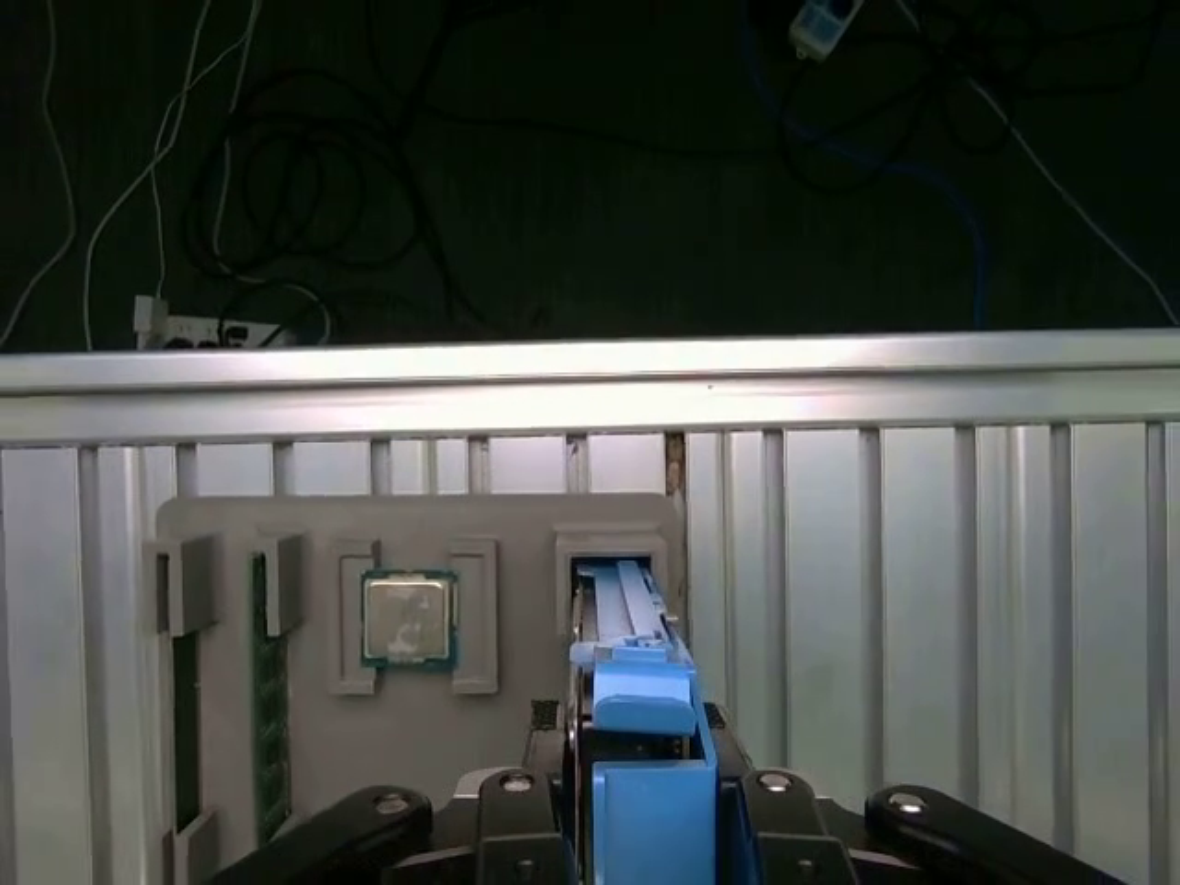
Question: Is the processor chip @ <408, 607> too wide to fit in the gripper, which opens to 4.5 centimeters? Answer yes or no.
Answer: No.

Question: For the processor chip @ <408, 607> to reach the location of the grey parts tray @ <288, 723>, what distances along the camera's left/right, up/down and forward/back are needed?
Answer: Left by 5.1 centimeters, down by 4.9 centimeters, forward by 1.2 centimeters.

